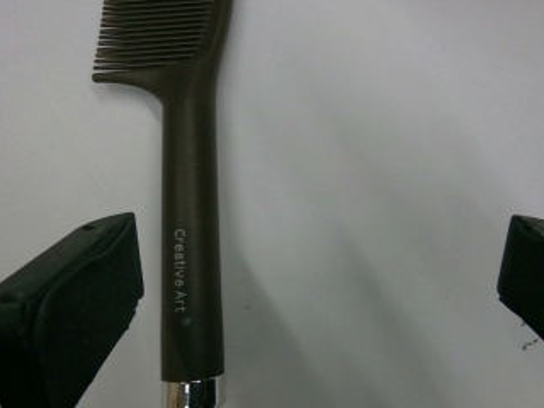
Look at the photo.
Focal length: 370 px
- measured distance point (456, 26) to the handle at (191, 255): 147 millimetres
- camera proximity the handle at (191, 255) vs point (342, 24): The handle at (191, 255)
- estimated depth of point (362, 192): 141 millimetres
